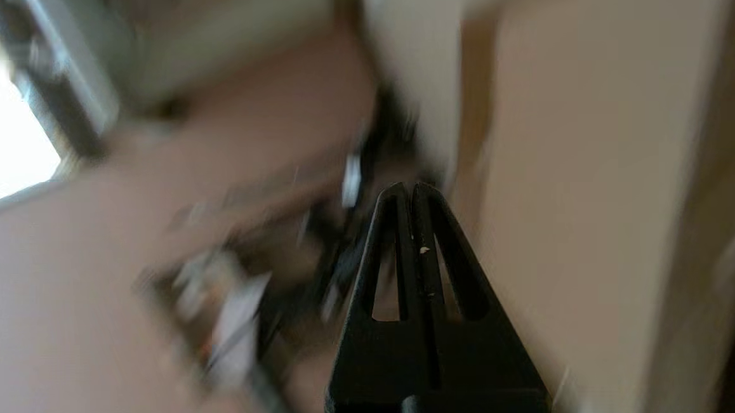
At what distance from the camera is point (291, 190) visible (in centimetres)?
148.1

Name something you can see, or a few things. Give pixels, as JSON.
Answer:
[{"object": "lid", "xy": [590, 170]}]

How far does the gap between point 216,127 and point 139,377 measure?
941 millimetres

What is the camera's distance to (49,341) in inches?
56.29

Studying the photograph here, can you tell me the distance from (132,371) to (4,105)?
0.986 metres

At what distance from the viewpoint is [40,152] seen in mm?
1362

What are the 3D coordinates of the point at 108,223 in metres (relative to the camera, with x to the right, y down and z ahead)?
(-0.890, 0.059, 1.416)

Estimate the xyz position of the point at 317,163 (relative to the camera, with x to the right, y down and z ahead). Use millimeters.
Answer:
(-180, -153, 1489)

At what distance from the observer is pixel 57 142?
4.479ft

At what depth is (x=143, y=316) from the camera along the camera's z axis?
1.460 meters

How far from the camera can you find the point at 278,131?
4.774 ft

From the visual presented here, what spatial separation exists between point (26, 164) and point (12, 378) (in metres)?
0.742

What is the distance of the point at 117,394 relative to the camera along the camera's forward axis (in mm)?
1472

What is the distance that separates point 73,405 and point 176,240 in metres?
0.695

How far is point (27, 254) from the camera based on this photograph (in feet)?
4.583
